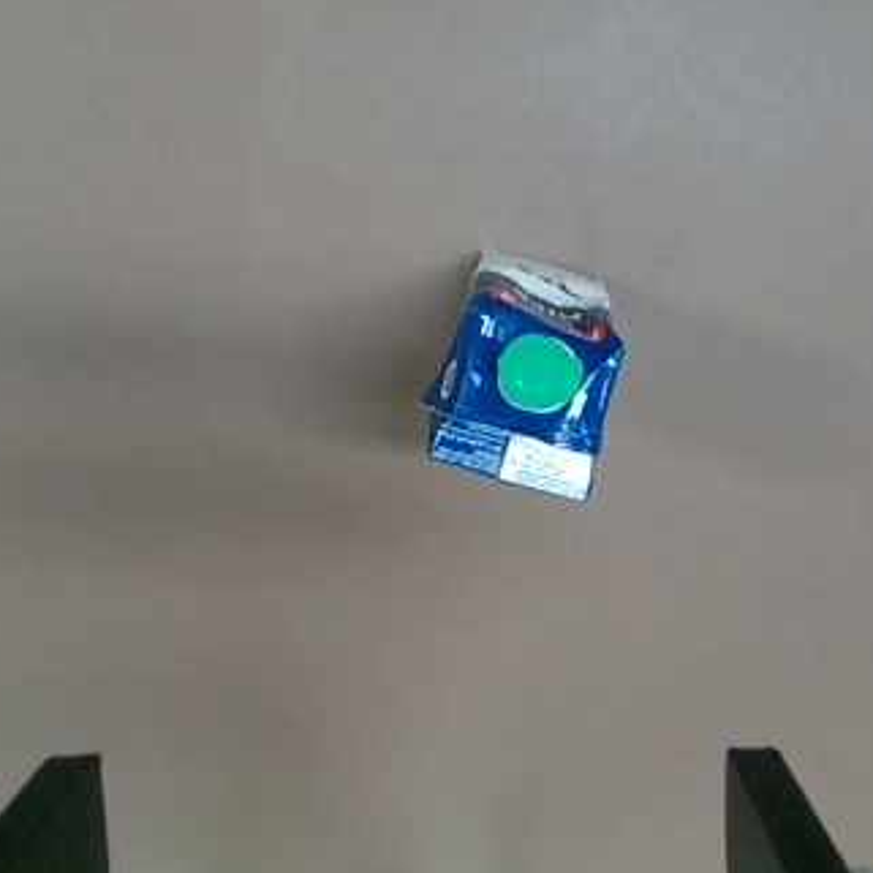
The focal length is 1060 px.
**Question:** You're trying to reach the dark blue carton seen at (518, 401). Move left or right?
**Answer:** Right!

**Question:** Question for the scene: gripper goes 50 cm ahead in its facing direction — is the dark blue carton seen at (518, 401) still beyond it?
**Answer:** no

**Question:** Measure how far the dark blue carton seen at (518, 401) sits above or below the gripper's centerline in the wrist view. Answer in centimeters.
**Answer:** Roughly 2.0 cm up.

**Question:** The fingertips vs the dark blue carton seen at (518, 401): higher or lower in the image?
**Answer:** The fingertips are lower in the image.

